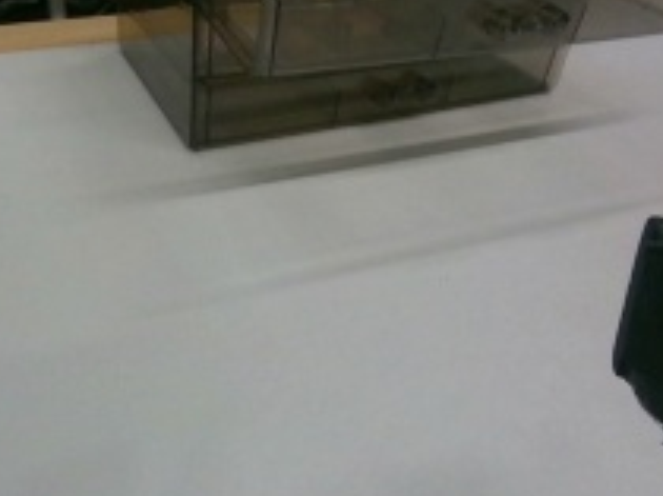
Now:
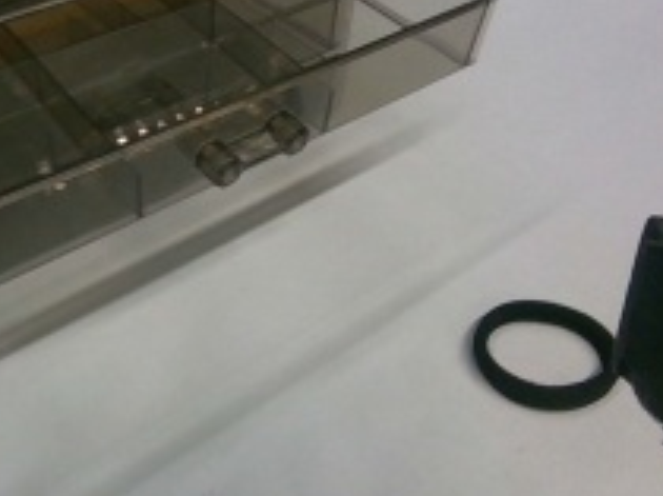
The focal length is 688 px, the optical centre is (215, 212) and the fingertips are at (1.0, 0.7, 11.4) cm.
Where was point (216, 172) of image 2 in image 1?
[498, 29]
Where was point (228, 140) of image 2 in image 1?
[509, 11]
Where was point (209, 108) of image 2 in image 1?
out of view
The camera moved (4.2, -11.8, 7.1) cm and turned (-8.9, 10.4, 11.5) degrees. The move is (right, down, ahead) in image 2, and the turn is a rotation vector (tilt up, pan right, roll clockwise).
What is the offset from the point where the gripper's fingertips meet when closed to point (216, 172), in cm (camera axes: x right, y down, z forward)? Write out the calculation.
Same point in image 1: (498, 29)
Lens distortion: small
Corrected for the turn = (498, 29) rotated by (8.9, -10.4, -11.5) degrees = (321, -120)
Disparity in y = -120 - 172 = -292 px
Pixels from centre = -120 - 212 = -332 px
Depth = (focal length * move down - pixels from centre * move ahead) / disparity = (688 * (-11.8) - (-332) * 7.1) / (-292) = (-8118.4 - (-2357.2)) / (-292) = -5761.2 / (-292) = 19.7 cm
Right of the camera = (x - centre x) * depth / focal length = (216 - 215) * 19.7 / 688 = 0.0 cm
Down from the camera = (y - centre y) * depth / focal length = (172 - 212) * 19.7 / 688 = -1.1 cm
From the fingertips = (right, down, depth) - fingertips = (0.0, -1.1, 19.7) - (1.0, 0.7, 11.4) = (-1.0, -1.8, 8.3) cm
If I closed now, would that point be between the fingertips? no
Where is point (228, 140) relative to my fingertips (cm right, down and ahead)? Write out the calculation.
Same point in image 1: (509, 11)
Lens distortion: small
Corrected for the turn = (509, 11) rotated by (8.9, -10.4, -11.5) degrees = (329, -140)
Disparity in y = -140 - 140 = -280 px
Pixels from centre = -140 - 212 = -352 px
Depth = (focal length * move down - pixels from centre * move ahead) / disparity = (688 * (-11.8) - (-352) * 7.1) / (-280) = (-8118.4 - (-2499.2)) / (-280) = -5619.2 / (-280) = 20.1 cm
Right of the camera = (x - centre x) * depth / focal length = (228 - 215) * 20.1 / 688 = 0.4 cm
Down from the camera = (y - centre y) * depth / focal length = (140 - 212) * 20.1 / 688 = -2.1 cm
From the fingertips = (right, down, depth) - fingertips = (0.4, -2.1, 20.1) - (1.0, 0.7, 11.4) = (-0.6, -2.8, 8.7) cm
If I closed now, would that point be between the fingertips? no
